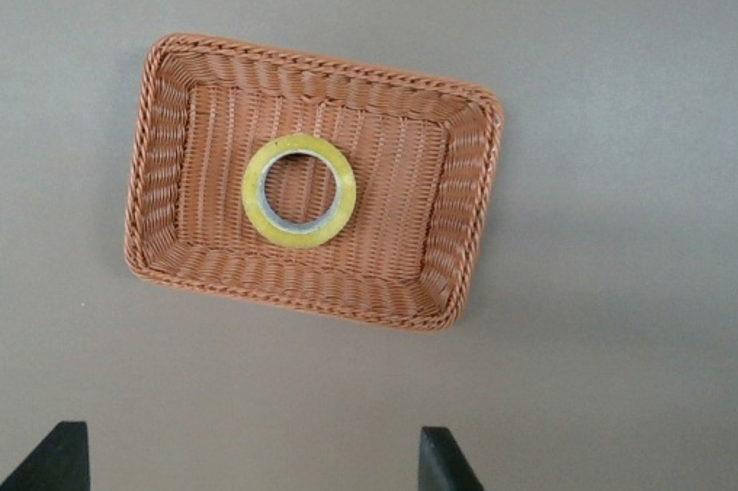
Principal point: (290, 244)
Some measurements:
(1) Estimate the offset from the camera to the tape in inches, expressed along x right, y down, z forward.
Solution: [-0.4, -0.5, 23.1]
